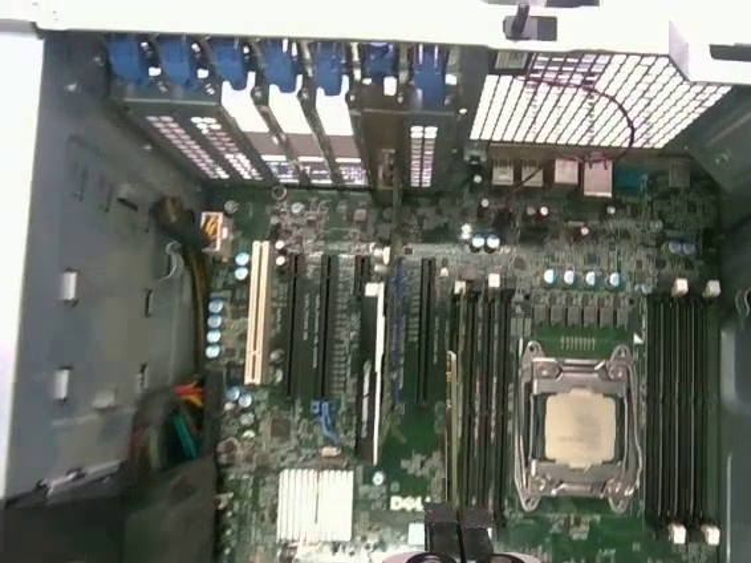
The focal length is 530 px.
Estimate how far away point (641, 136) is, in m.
0.287
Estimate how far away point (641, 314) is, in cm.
33.3
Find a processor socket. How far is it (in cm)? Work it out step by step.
Position in the image: (576, 450)
Edge pixels: (577, 495), (580, 360)
Apparent span = √((580 - 577)² + (495 - 360)²) = 135 px
Physical span ≈ 8.3 cm
Depth = focal length · physical span / apparent span = 530 · 8.3 / 135 = 32.6 cm
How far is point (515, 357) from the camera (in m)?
0.329
